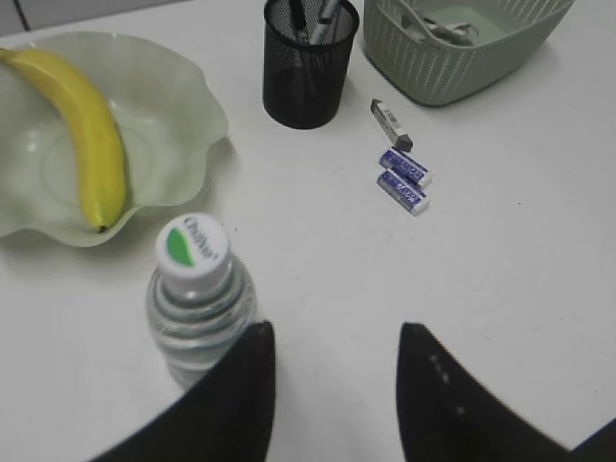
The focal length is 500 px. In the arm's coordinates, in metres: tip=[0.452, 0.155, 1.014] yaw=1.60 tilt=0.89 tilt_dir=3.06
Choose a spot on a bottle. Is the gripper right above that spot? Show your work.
Bottle: at (201, 302)
Going straight down, the gripper lands at: (277, 458)
Offset right in the picture ≈ -0.046 m
Offset up in the picture ≈ 0.054 m
Picture right, in the arm's axes = (cos(yaw), sin(yaw)) = (cos(1.60), sin(1.60)) = (-0.029, 1.000)
Picture up, in the arm's axes = (-sin(yaw), cos(yaw)) = (-1.000, -0.029)
Move = offset right * picture right + offset up * picture up = -0.046 * (-0.029, 1.000) + 0.054 * (-1.000, -0.029) = (-0.053, -0.048) m
Target = tip + move = (0.452, 0.155) + (-0.053, -0.048) = (0.399, 0.107) m
Length of the move = sqrt((-0.053)^2 + (-0.048)^2) = 0.072 m
Lined up (within 0.02 m)? 0.072 >= 0.02, so no
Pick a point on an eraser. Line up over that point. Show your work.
Eraser: at (408, 195)
Going straight down, the gripper lands at: (277, 458)
Offset right in the picture ≈ 0.102 m
Offset up in the picture ≈ 0.211 m
Picture right, in the arm's axes = (cos(yaw), sin(yaw)) = (cos(1.60), sin(1.60)) = (-0.029, 1.000)
Picture up, in the arm's axes = (-sin(yaw), cos(yaw)) = (-1.000, -0.029)
Move = offset right * picture right + offset up * picture up = 0.102 * (-0.029, 1.000) + 0.211 * (-1.000, -0.029) = (-0.214, 0.096) m
Target = tip + move = (0.452, 0.155) + (-0.214, 0.096) = (0.238, 0.251) m
Length of the move = sqrt((-0.214)^2 + 0.096^2) = 0.235 m
Already lined up (within 0.02 m)? 0.235 >= 0.02, so no
